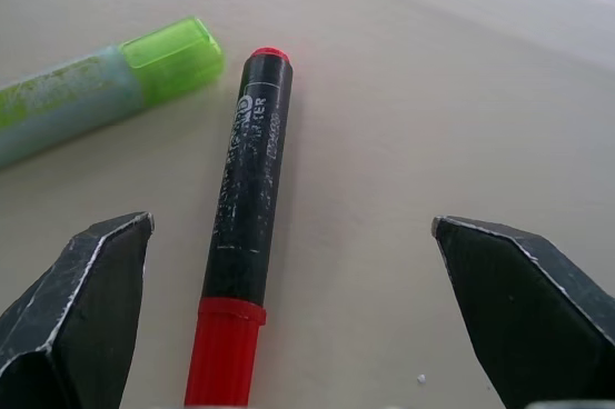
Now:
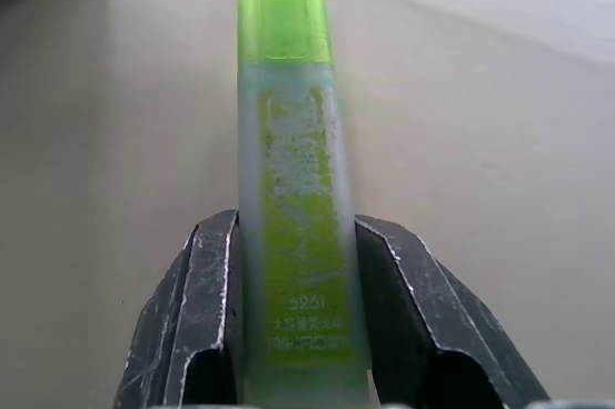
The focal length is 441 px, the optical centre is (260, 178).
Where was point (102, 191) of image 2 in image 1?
out of view
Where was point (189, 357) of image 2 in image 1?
on the gripper
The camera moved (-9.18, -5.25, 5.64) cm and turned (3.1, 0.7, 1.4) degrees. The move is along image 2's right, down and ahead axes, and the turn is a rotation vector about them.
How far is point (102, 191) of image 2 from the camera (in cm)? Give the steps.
Same point in image 1: out of view, so can't triangulate
Estimated depth: about 12.0 cm
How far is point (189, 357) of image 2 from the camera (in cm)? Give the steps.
Same point in image 1: it moves with the camera, so can't triangulate
Estimated depth: about 5.7 cm
